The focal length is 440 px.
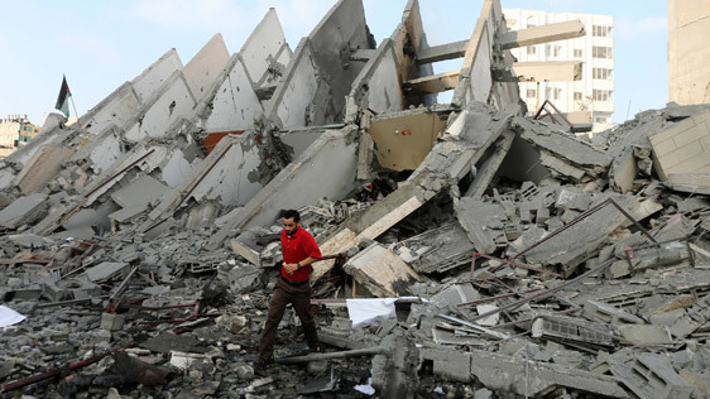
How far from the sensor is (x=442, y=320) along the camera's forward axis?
13.8ft

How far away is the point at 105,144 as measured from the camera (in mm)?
11756

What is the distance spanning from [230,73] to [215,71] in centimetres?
472

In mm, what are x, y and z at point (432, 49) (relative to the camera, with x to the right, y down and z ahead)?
(2393, -4667, 14121)

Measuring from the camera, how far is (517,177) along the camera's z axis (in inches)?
329

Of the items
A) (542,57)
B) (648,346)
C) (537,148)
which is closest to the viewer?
(648,346)

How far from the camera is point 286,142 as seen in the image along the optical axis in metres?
10.1

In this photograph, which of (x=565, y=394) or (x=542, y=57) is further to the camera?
(x=542, y=57)

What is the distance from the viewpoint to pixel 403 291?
5.27 meters

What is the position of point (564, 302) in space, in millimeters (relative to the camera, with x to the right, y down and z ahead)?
(2046, 1014, 4507)

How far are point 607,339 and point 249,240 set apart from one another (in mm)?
4585

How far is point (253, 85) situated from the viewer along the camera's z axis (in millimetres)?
13642

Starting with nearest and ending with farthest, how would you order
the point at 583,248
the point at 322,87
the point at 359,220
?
1. the point at 583,248
2. the point at 359,220
3. the point at 322,87

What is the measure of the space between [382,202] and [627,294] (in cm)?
318

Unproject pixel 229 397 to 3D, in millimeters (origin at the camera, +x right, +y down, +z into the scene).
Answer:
(-861, 1351, 2954)

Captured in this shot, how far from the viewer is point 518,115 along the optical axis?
8019 millimetres

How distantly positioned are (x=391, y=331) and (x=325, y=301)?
1110 mm

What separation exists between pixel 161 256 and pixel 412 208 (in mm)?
3885

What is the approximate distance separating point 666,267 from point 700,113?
12.7 feet

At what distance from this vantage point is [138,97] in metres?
15.5

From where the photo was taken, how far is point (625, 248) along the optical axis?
515 centimetres

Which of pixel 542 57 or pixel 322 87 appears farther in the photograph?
pixel 542 57

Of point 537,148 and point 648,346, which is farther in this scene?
point 537,148
